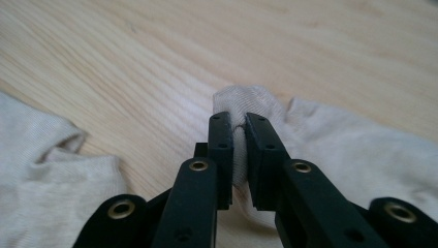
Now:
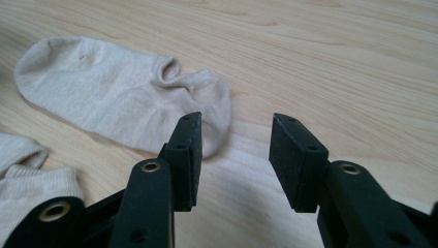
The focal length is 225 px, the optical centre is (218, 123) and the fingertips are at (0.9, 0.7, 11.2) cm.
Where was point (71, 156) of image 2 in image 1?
[110, 143]
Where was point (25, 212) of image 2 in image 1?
[70, 198]
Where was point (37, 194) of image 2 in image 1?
[81, 181]
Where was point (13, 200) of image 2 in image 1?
[56, 185]
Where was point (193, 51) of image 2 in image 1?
[234, 44]
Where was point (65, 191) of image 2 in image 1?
[110, 181]
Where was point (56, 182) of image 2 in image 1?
[100, 170]
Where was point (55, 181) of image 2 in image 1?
[99, 169]
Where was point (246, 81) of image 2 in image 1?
[289, 82]
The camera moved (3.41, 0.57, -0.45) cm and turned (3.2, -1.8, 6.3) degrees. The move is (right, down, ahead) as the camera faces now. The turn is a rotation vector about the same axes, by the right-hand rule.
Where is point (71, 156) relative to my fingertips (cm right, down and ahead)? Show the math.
Match in image 1: (110, 143)
Lens distortion: small
Without the rotation = (110, 143) rotated by (-3.2, 1.8, -6.3) degrees = (121, 167)
Shift in x = 121 - 71 = 50 px
Pixels from centre = 121 - 218 = -97 px
Depth = (focal length * move right - pixels from centre * move ahead) / shift = (225 * 3.41 - (-97) * (-0.45)) / 50 = (767.25 - 43.65) / 50 = 723.6 / 50 = 14.5 cm
Right of the camera = (x - centre x) * depth / focal length = (71 - 218) * 14.5 / 225 = -9.5 cm
Down from the camera = (y - centre y) * depth / focal length = (156 - 123) * 14.5 / 225 = 2.1 cm
From the fingertips = (right, down, depth) - fingertips = (-9.5, 2.1, 14.5) - (0.9, 0.7, 11.2) = (-10.4, 1.4, 3.3) cm
Would the fingertips close on that exact spot? no
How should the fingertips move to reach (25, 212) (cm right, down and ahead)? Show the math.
Match in image 1: (70, 198)
Lens distortion: small
Without the rotation = (70, 198) rotated by (-3.2, 1.8, -6.3) degrees = (87, 226)
Shift in x = 87 - 25 = 62 px
Pixels from centre = 87 - 218 = -131 px
Depth = (focal length * move right - pixels from centre * move ahead) / shift = (225 * 3.41 - (-131) * (-0.45)) / 62 = (767.25 - 58.95) / 62 = 708.3 / 62 = 11.4 cm
Right of the camera = (x - centre x) * depth / focal length = (25 - 218) * 11.4 / 225 = -9.8 cm
Down from the camera = (y - centre y) * depth / focal length = (212 - 123) * 11.4 / 225 = 4.5 cm
From the fingertips = (right, down, depth) - fingertips = (-9.8, 4.5, 11.4) - (0.9, 0.7, 11.2) = (-10.7, 3.8, 0.2) cm
Would the fingertips close on that exact spot? no
